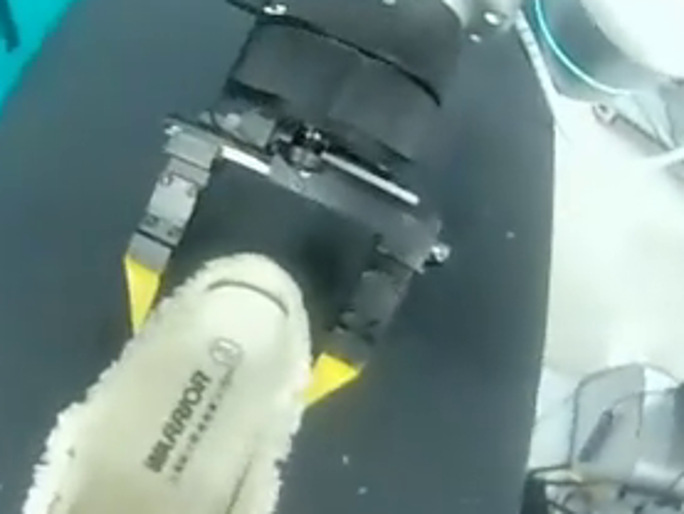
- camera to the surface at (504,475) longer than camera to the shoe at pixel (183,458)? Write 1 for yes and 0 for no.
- 1
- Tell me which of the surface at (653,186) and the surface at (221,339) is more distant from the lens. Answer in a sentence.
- I think the surface at (653,186).
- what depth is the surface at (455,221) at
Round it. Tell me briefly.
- Estimated at 0.33 m.
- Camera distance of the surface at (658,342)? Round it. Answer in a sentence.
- Its depth is about 1.29 m.
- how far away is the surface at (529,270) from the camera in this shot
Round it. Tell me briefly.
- Roughly 0.33 m.
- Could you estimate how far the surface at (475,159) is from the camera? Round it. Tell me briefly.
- Somewhere near 0.36 m.
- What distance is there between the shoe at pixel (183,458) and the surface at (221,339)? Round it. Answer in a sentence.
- It comes to 0.06 m.
